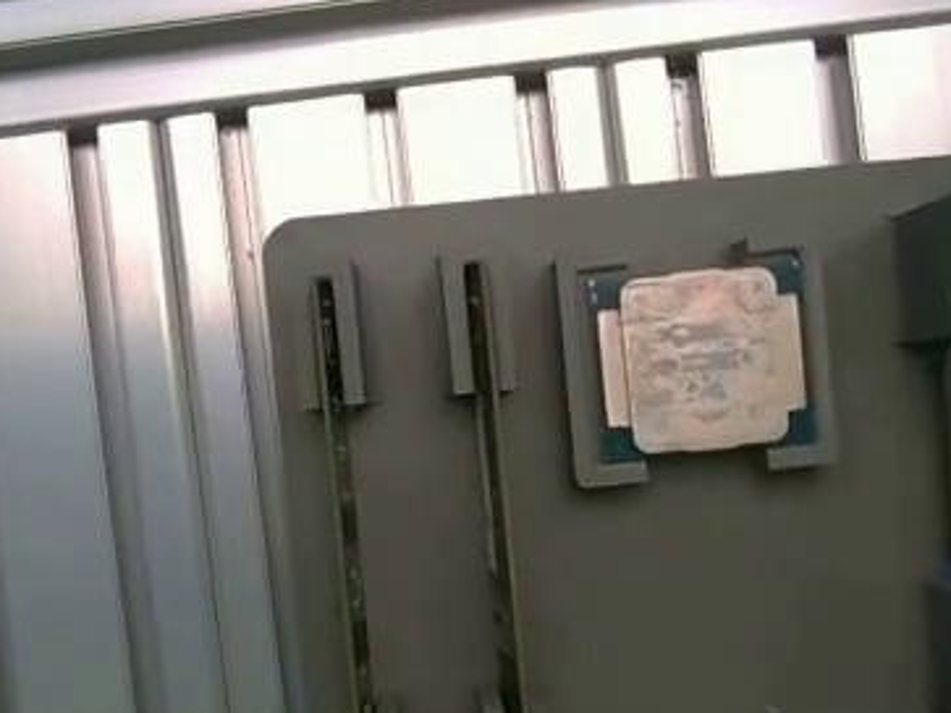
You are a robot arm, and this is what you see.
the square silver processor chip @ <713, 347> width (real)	0.044 metres
